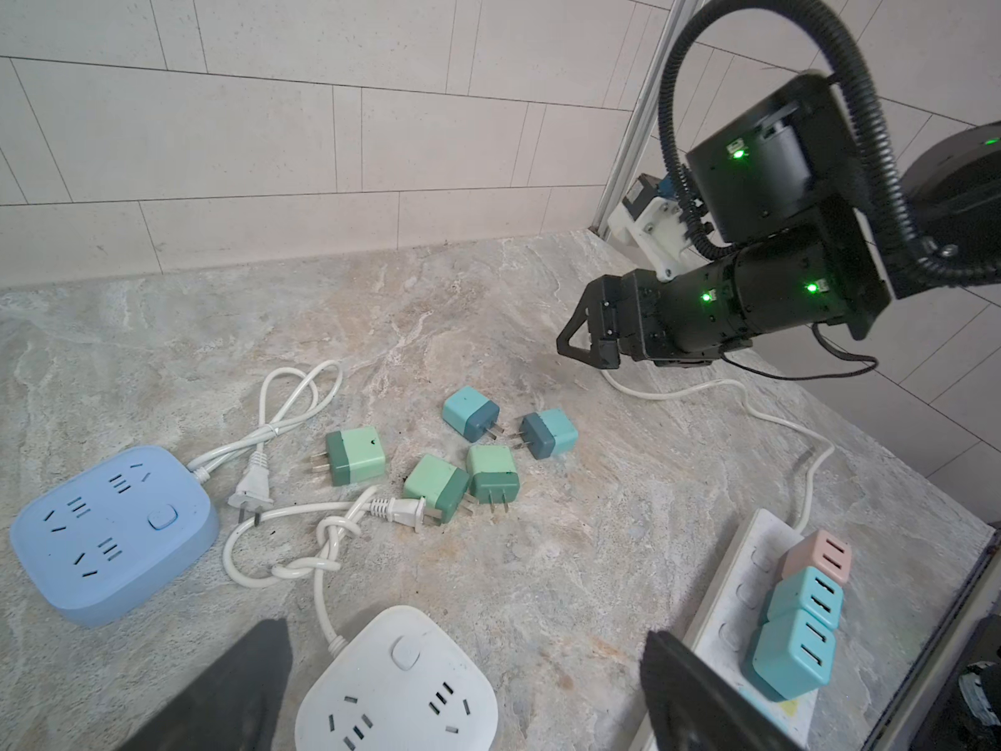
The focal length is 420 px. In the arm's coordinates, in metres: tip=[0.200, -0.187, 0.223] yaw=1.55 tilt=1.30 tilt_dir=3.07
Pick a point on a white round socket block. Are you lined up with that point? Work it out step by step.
White round socket block: pixel (400, 689)
Where the gripper would land, going straight down: below the picture
Offset right in the picture ~ -0.005 m
Offset up in the picture ~ 0.041 m
Picture right, in the arm's axes = (cos(yaw), sin(yaw)) = (cos(1.55), sin(1.55)) = (0.021, 1.000)
Picture up, in the arm's axes = (-sin(yaw), cos(yaw)) = (-1.000, 0.021)
Move = offset right * picture right + offset up * picture up = -0.005 * (0.021, 1.000) + 0.041 * (-1.000, 0.021) = (-0.041, -0.004) m
Goal = tip + move = (0.200, -0.187) + (-0.041, -0.004) = (0.159, -0.191) m
Distance to move = sqrt((-0.041)**2 + (-0.004)**2) = 0.041 m
Lined up (within 0.02 m)? 0.041 >= 0.02, so no
